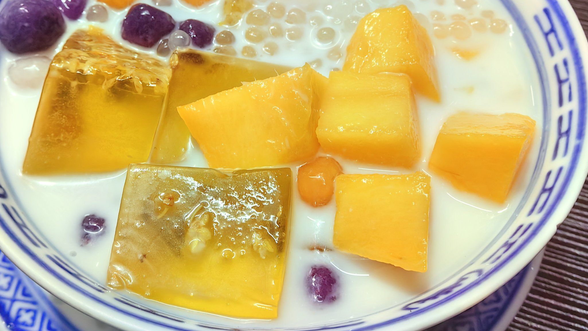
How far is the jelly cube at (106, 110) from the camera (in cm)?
14.3
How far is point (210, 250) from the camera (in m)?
0.114
